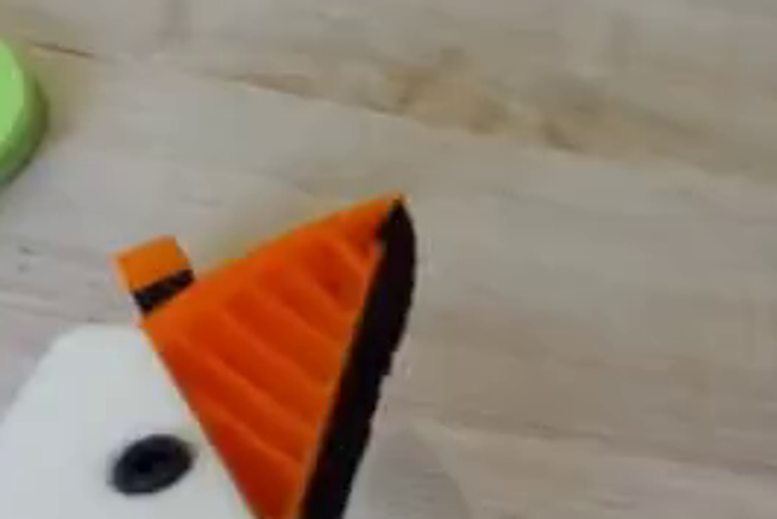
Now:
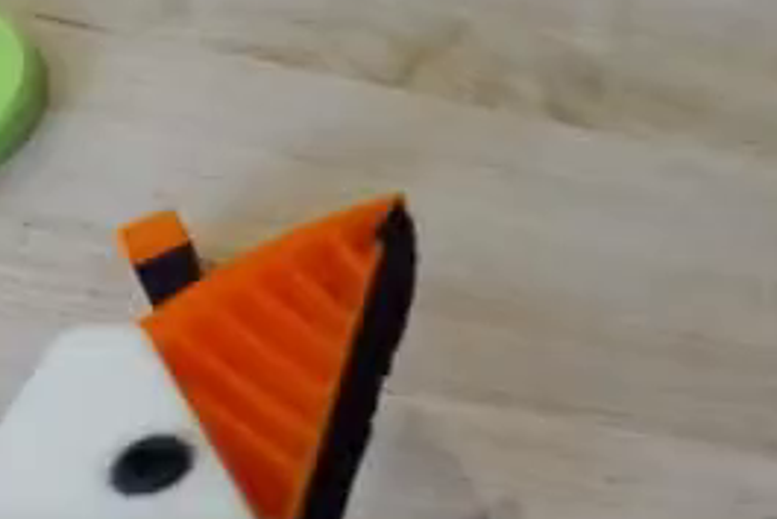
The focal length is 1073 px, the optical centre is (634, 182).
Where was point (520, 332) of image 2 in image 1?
[517, 357]
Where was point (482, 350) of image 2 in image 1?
[479, 375]
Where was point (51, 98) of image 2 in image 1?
[50, 126]
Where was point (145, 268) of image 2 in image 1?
[141, 293]
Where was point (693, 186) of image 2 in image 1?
[689, 210]
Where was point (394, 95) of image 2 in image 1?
[391, 121]
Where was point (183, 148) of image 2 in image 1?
[181, 174]
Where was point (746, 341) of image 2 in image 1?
[742, 365]
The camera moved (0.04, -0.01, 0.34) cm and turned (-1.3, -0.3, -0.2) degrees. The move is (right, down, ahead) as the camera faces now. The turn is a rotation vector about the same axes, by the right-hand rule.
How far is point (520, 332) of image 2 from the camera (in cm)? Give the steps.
Same point in image 1: (517, 357)
Lens distortion: small
Without the rotation = (517, 357) rotated by (1.3, 0.3, 0.2) degrees = (523, 332)
Shift in x = 523 − 520 = 3 px, too small to triangulate
Estimated depth ≈ 44.1 cm
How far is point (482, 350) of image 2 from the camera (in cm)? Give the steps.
Same point in image 1: (479, 375)
Lens distortion: small
Without the rotation = (479, 375) rotated by (1.3, 0.3, 0.2) degrees = (485, 349)
Shift in x = 485 − 482 = 3 px, too small to triangulate
Estimated depth ≈ 43.4 cm
